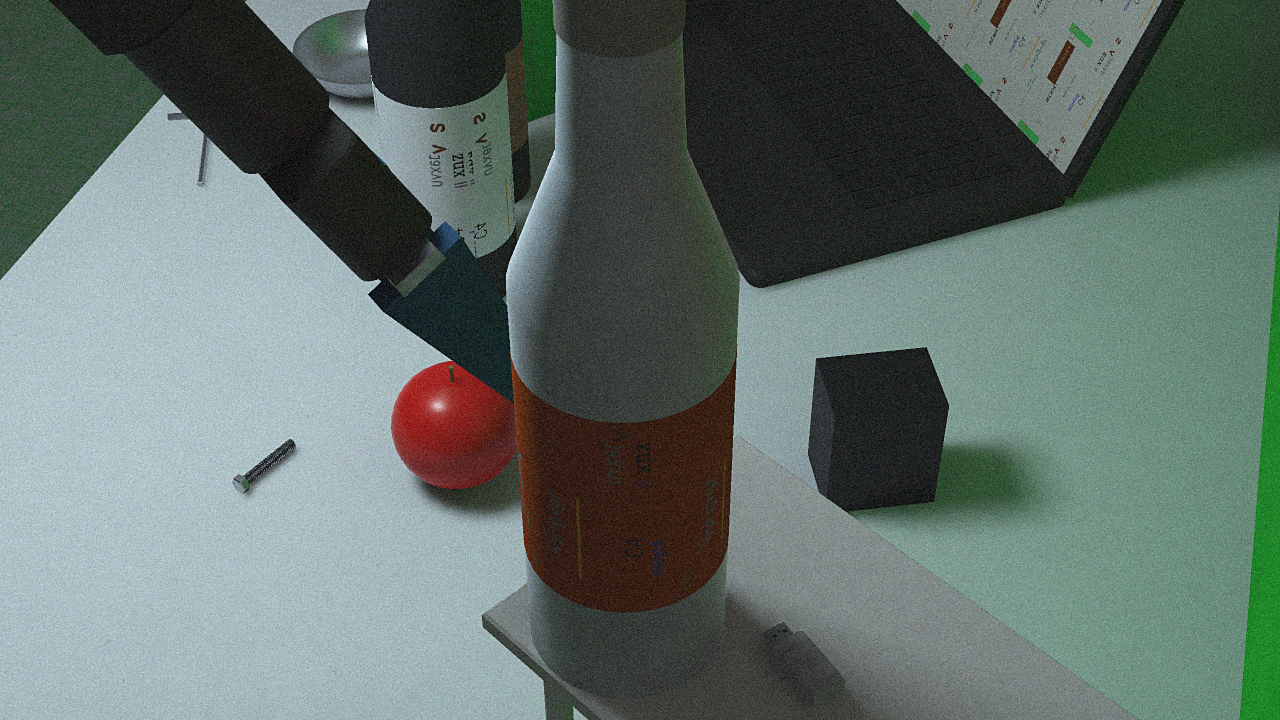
1. What depth does the camera see the box @ (877, 428) at in centimeters? Round it.
93 cm
2. How far is the bottle @ (623, 366) from the box @ (877, 428) in centimeters? Round it.
51 cm
3. Which is nearer to us in this shot, the bottle @ (623, 366) or the laptop @ (899, 117)?
the bottle
4. Of the spot at pixel (741, 454) and the bolt @ (262, 467), which one is farther from the camera?
the bolt @ (262, 467)
5. So how far is the bolt @ (262, 467) from the laptop @ (899, 117) in centimeters? Round it.
50 cm
